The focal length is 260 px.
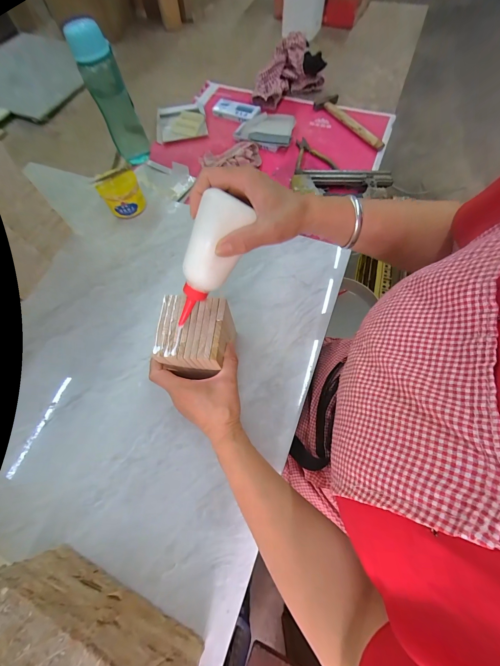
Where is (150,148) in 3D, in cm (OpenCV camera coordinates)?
(-26.4, -48.7, 69.8)

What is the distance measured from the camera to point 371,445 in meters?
0.183

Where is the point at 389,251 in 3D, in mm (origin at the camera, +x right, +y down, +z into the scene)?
(174, -102, 328)

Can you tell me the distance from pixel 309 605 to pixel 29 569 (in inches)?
10.89

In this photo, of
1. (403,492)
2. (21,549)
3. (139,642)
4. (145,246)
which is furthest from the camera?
(145,246)

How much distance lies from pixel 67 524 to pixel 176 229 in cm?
51.1

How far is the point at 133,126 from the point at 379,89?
28.40 inches

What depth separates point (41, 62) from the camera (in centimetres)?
88.7

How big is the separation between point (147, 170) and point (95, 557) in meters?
0.754

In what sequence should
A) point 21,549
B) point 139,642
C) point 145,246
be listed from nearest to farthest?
point 139,642, point 21,549, point 145,246

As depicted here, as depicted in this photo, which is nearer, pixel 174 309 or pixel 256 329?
pixel 174 309

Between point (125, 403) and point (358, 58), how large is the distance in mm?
1214

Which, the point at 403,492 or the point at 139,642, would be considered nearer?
the point at 403,492

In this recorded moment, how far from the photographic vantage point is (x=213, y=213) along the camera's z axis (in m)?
0.253

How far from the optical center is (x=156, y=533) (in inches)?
13.23

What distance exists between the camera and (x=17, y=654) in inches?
8.70

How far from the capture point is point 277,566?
244mm

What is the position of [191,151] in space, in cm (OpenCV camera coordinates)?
(-15.0, -46.9, 68.0)

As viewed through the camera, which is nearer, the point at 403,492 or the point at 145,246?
the point at 403,492

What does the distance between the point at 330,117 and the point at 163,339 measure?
771 mm

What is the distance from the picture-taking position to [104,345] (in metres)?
0.444

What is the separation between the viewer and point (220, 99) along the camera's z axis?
0.749 metres

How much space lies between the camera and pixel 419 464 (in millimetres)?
153
